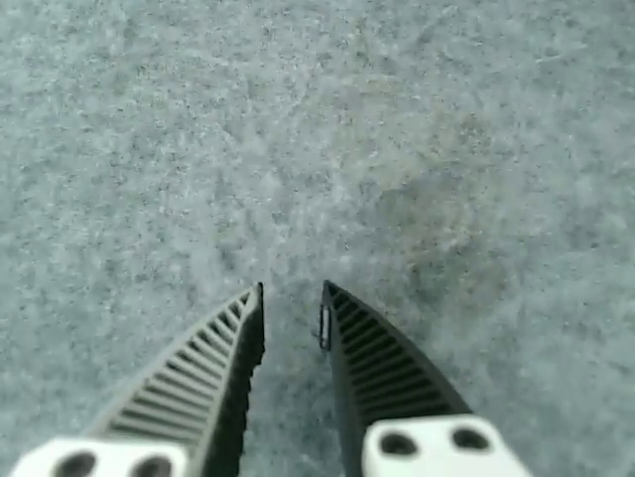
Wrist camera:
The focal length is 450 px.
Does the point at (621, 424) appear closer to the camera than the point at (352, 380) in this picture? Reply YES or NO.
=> NO
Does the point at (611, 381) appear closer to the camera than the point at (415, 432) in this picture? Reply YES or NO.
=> NO
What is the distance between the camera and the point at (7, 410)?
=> 14.1cm
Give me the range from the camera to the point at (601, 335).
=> 15.3cm
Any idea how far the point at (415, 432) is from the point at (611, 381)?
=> 10.5cm
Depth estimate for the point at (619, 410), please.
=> 14.6cm
